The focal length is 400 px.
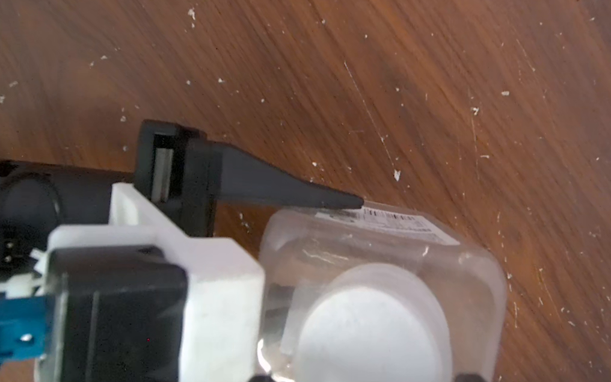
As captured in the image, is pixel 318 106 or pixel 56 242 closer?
pixel 56 242

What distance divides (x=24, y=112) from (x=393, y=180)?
0.240 m

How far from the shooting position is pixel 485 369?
0.137 meters

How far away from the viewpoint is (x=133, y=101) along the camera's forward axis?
27.2 centimetres

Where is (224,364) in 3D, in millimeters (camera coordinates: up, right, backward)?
(-44, -21, -116)

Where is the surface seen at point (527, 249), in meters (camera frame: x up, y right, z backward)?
(-0.038, 0.154, -0.266)

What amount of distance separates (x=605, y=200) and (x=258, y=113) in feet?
0.808

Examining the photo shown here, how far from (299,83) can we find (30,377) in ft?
0.799

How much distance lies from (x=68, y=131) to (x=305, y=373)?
0.239m

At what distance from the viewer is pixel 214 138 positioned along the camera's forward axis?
271 millimetres

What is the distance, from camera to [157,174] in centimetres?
17.9

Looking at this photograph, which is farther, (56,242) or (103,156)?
(103,156)

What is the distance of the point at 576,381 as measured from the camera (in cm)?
26.7

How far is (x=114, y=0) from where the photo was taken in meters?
0.271

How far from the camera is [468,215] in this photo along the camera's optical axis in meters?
0.266

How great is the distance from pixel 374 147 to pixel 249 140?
8.3cm

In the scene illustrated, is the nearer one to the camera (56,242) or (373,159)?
(56,242)

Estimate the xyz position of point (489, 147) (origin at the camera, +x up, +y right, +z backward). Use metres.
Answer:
(0.028, 0.128, -0.265)

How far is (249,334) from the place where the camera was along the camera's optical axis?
0.118 metres

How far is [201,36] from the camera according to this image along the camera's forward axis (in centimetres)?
27.0

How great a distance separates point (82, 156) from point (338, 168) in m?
0.164
